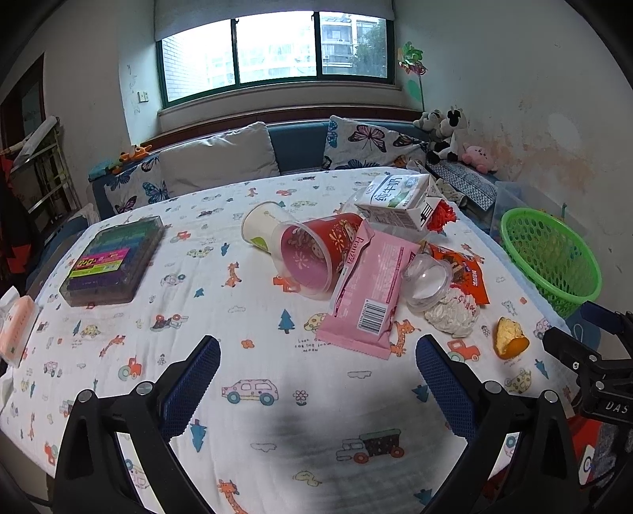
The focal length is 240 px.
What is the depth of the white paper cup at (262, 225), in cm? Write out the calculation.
Real size ≈ 6.8 cm
Edge pixels: (249, 243), (279, 206)
Apparent size = sqrt((279 - 249)^2 + (243 - 206)^2) = 48 px
Distance = focal length * real size / apparent size = 240 * 6.8 / 48 = 34.0 cm
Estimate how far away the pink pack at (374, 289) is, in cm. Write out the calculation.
Real size ≈ 12.3 cm
Edge pixels: (350, 349), (396, 237)
Apparent size = sqrt((396 - 350)^2 + (349 - 237)^2) = 121 px
Distance = focal length * real size / apparent size = 240 * 12.3 / 121 = 24.4 cm
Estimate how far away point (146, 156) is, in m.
1.077
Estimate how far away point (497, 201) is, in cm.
78.4
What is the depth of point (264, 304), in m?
0.286
